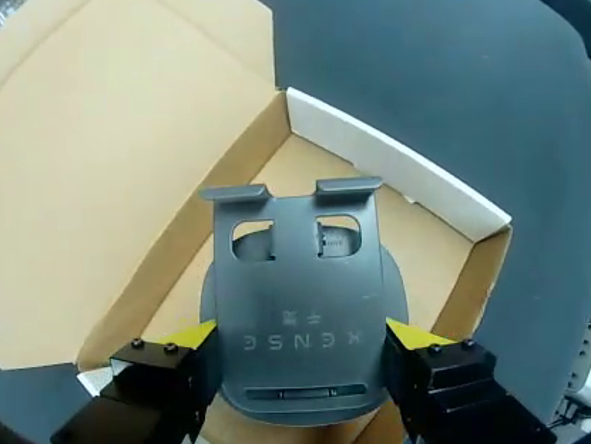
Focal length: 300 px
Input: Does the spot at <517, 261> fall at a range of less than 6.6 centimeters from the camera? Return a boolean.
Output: False
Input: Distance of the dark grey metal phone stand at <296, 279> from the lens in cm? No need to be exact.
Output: 11 centimeters
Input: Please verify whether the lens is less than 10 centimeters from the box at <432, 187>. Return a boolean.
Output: False
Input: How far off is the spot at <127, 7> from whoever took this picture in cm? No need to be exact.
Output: 13 centimeters
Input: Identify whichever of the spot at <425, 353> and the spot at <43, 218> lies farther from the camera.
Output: The spot at <43, 218>
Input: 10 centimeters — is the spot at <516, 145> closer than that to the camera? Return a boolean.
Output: False
